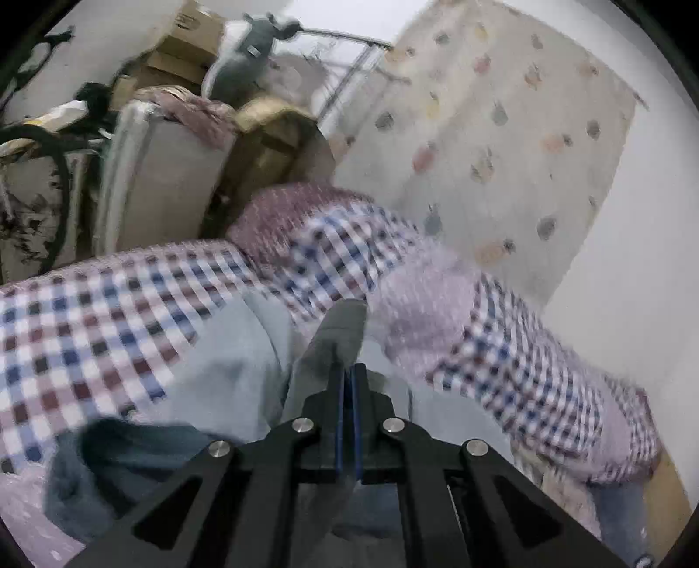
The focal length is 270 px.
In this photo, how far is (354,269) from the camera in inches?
24.17

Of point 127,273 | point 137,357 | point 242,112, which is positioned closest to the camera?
point 137,357

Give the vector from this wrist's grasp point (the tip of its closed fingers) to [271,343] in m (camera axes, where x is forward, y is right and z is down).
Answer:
(0.230, -0.101, 0.020)

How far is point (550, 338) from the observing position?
73.6 centimetres

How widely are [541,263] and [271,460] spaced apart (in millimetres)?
1167

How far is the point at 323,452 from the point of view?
2.72 inches

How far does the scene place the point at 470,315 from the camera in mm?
574

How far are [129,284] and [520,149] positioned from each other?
1.301 meters

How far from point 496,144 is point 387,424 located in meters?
1.178

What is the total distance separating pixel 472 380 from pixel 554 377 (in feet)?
0.865

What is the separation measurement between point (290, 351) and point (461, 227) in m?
0.902

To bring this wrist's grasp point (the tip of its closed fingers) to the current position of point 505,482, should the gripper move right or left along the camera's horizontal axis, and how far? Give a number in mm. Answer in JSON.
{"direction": "right", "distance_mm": 43}

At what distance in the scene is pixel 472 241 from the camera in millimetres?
972

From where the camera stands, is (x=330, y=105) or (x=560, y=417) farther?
(x=330, y=105)

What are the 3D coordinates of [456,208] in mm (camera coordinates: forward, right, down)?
(967, 450, -381)

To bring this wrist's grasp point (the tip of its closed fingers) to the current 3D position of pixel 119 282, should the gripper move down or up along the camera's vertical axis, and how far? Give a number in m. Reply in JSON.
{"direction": "up", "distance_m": 0.070}

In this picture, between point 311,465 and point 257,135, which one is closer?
point 311,465

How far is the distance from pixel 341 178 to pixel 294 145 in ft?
0.860

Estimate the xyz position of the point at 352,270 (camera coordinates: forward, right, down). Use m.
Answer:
(0.613, 0.020, -0.076)

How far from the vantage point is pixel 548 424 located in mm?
512

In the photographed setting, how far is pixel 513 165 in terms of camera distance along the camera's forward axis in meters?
0.819

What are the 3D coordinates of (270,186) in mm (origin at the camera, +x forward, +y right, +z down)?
(1008, -305, -481)

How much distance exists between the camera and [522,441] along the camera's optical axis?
535mm

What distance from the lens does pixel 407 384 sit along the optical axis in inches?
16.40

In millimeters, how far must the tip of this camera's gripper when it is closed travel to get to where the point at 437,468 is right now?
78

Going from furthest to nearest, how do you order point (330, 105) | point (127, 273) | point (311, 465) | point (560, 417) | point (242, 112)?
point (330, 105) → point (242, 112) → point (560, 417) → point (127, 273) → point (311, 465)
